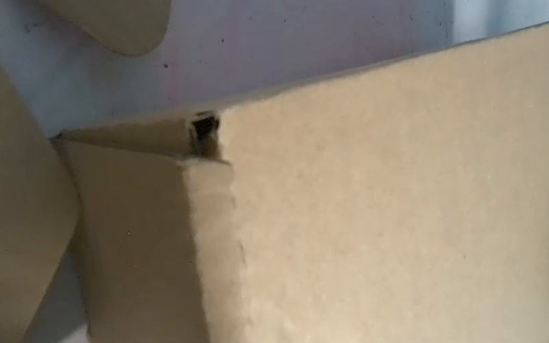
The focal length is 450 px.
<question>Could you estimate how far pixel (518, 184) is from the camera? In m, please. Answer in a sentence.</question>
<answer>Pixel (518, 184) is at a depth of 0.190m.</answer>
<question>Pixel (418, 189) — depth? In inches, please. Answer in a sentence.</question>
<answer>Pixel (418, 189) is at a depth of 4.9in.</answer>
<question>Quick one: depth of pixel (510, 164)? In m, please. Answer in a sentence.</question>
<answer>The range from the camera to pixel (510, 164) is 0.180m.</answer>
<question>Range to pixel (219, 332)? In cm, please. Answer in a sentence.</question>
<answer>The camera is separated from pixel (219, 332) by 7.4cm.</answer>
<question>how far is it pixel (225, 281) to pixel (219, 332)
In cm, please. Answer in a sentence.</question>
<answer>The distance from pixel (225, 281) to pixel (219, 332) is 0.8cm.</answer>
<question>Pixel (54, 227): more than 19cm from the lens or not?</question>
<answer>No.</answer>
